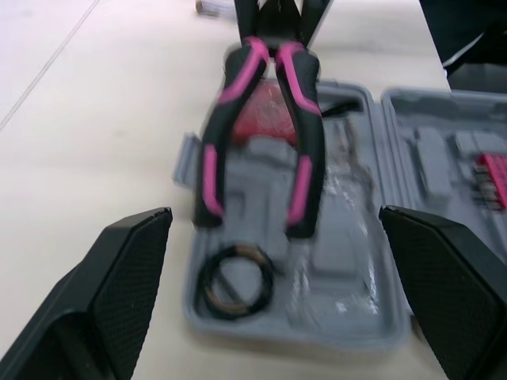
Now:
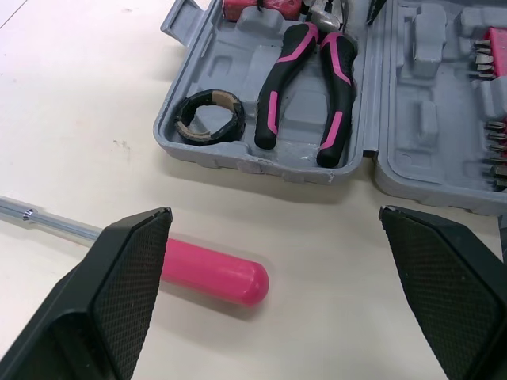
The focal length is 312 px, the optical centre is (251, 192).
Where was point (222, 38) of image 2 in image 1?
[231, 169]
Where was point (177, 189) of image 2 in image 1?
[212, 364]
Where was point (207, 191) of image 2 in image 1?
[246, 363]
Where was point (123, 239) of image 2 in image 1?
on the gripper
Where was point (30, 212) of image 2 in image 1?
out of view
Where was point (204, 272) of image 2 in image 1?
out of view
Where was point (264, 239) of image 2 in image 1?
out of view
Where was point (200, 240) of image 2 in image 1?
out of view
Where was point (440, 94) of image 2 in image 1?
hidden
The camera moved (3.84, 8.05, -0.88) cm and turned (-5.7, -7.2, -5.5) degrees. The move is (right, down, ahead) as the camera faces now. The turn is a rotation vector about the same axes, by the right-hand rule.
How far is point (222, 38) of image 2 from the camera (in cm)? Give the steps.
Match in image 1: (231, 169)
Lens distortion: small
With the camera's turn undone = (231, 169) rotated by (5.7, 7.2, 5.5) degrees = (274, 138)
Parallax in y = 138 − 38 = 100 px
Pixels from centre = 138 − 192 = -54 px
Depth = (focal length × move down − pixels from centre × move ahead) ÷ parallax = (312 × 8.05 − (-54) × (-0.88)) ÷ 100 = (2511.6 − 47.52) ÷ 100 = 2464.08 ÷ 100 = 24.6 cm
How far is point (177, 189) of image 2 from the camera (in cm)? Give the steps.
Match in image 1: (212, 364)
Lens distortion: small
With the camera's turn undone = (212, 364) rotated by (5.7, 7.2, 5.5) degrees = (238, 322)
Parallax in y = 322 − 189 = 133 px
Pixels from centre = 322 − 192 = 130 px
Depth = (focal length × move down − pixels from centre × move ahead) ÷ parallax = (312 × 8.05 − 130 × (-0.88)) ÷ 133 = (2511.6 − (-114.4)) ÷ 133 = 2626 ÷ 133 = 19.7 cm
